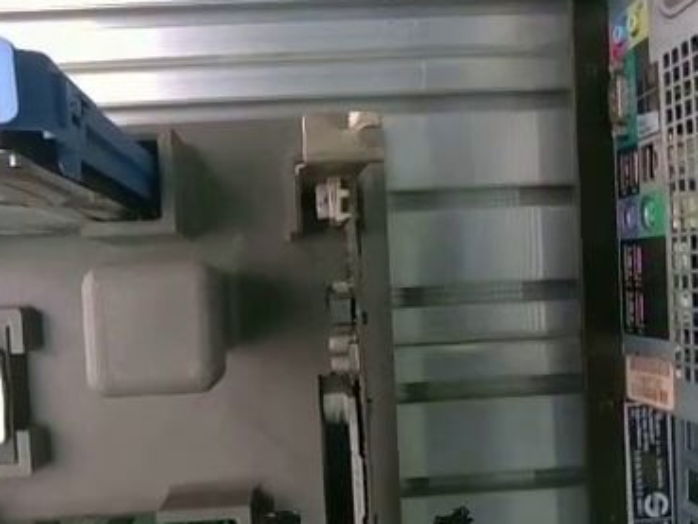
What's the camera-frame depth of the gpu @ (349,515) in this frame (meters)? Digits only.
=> 0.223
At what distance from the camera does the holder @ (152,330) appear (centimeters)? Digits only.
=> 15.8
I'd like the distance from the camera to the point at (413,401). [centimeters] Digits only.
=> 30.9
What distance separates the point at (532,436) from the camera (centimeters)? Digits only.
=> 31.0
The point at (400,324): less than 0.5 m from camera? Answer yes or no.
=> yes
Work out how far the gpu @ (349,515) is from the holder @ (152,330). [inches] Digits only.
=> 3.9
